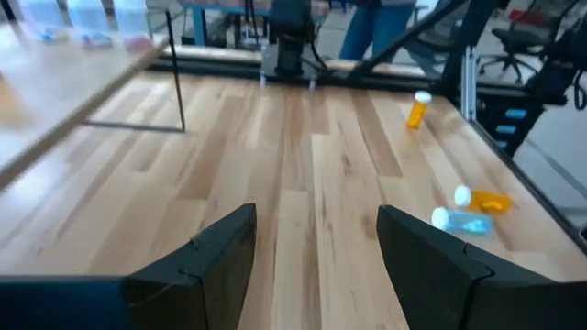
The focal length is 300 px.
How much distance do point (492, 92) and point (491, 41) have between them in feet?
10.638

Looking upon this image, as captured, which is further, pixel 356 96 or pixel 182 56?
pixel 182 56

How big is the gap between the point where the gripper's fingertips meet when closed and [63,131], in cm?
20.8

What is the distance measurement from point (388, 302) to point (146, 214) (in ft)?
0.890

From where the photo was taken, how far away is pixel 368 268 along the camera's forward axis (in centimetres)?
30.4

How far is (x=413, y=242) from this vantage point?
0.082m

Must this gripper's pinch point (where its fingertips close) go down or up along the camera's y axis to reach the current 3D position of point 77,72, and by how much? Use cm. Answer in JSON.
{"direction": "up", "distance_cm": 10.6}

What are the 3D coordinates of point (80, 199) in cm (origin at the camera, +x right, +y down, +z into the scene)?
(-25.0, 3.7, 34.2)

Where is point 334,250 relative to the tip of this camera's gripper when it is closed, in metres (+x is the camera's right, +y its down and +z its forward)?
(0.031, 0.070, 0.208)

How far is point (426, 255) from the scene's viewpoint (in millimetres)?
76

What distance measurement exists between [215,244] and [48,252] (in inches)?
12.39

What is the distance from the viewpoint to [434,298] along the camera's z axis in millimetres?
73

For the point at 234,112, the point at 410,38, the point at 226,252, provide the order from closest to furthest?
1. the point at 226,252
2. the point at 234,112
3. the point at 410,38

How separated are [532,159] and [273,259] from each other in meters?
2.312

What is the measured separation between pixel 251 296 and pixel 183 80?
502 millimetres

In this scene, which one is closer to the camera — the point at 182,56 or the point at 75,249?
the point at 75,249

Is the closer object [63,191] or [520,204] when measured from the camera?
[63,191]

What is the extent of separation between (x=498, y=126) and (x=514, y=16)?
11.776ft

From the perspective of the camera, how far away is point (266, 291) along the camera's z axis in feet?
0.903

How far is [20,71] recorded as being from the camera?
26.2 centimetres

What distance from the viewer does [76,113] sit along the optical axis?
0.730 ft

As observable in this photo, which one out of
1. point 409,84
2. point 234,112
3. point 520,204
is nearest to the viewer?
point 520,204

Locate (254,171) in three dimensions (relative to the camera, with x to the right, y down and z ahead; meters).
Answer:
(-0.056, 0.006, 0.409)

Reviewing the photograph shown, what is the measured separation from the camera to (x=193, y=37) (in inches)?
73.18

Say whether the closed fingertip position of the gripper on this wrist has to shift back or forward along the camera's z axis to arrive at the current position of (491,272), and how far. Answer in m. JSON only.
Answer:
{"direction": "back", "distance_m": 0.048}

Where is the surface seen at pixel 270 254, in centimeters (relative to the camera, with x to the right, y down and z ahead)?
(-2.6, 9.0, 30.7)

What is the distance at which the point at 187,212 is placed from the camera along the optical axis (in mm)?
342
